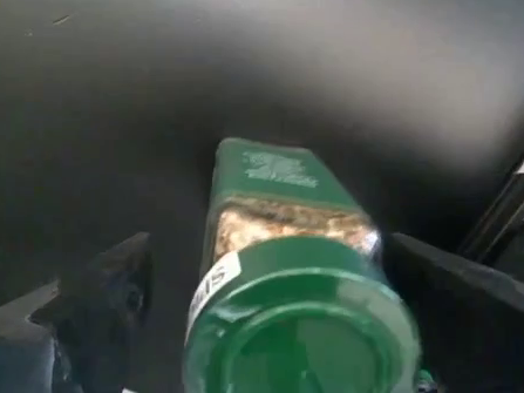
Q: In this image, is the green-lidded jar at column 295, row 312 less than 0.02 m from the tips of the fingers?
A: No
